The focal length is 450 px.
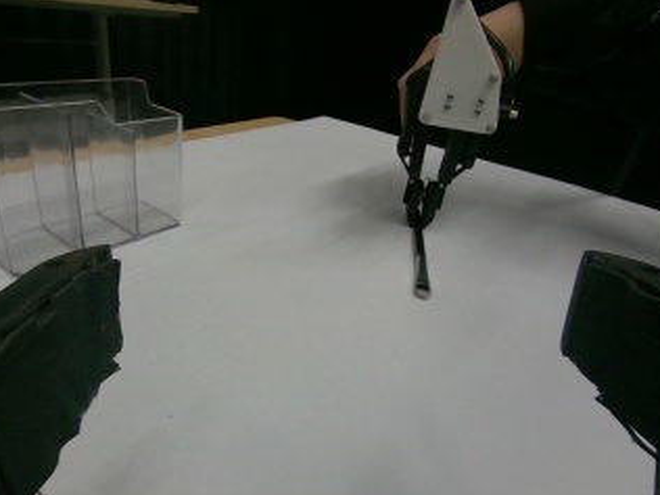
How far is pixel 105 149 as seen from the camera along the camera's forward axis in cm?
27.4

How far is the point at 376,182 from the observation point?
51.0 centimetres

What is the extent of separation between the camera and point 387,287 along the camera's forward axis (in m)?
0.320

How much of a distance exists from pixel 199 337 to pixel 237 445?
0.238ft

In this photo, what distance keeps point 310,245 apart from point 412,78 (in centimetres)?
15.6

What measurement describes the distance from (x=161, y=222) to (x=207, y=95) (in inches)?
97.53

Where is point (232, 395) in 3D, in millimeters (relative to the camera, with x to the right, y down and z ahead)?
(-46, 70, 211)

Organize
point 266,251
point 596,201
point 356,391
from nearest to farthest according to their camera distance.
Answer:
point 356,391 → point 266,251 → point 596,201

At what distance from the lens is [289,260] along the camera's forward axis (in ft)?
1.091

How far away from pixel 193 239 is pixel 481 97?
229 millimetres

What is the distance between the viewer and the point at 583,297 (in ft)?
0.288

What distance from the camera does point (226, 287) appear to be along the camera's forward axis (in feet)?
0.949

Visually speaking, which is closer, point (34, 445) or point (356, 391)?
point (34, 445)

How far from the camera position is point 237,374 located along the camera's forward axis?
0.732 ft

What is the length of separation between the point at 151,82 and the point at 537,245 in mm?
2332

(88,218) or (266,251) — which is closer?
(88,218)

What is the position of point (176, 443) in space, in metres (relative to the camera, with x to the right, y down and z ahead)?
(-0.064, 0.081, 0.183)

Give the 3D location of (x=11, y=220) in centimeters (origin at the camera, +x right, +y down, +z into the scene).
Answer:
(-18.3, -1.6, 24.7)

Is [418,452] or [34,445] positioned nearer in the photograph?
[34,445]

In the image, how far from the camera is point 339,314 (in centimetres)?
28.3

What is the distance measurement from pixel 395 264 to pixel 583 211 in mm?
294

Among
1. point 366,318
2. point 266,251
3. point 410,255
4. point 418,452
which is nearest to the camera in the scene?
point 418,452

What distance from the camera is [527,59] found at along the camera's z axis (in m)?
0.424
